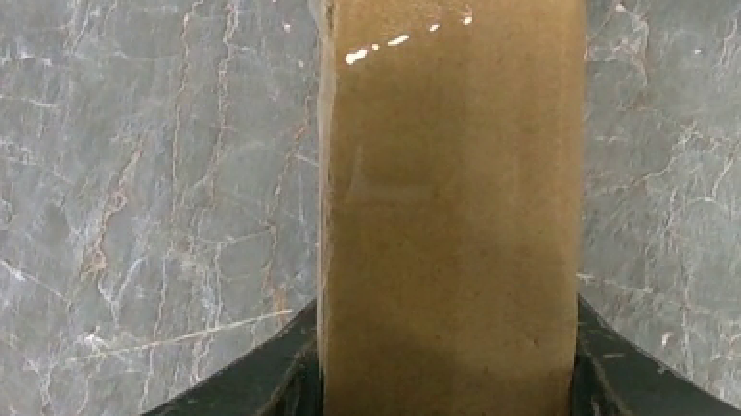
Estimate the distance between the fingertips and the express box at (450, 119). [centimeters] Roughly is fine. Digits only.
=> 7
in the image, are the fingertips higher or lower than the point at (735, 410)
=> higher
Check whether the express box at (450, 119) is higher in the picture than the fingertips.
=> yes
